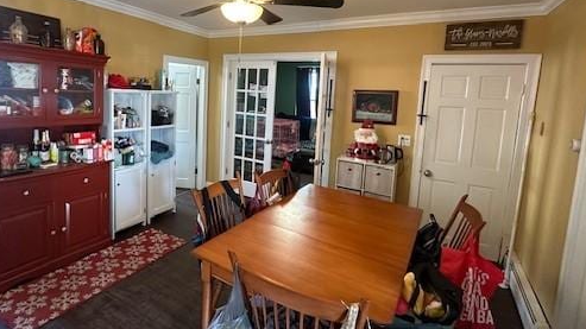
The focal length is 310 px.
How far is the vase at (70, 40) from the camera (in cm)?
278.9
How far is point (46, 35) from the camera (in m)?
2.621
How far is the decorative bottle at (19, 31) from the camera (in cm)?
239.5
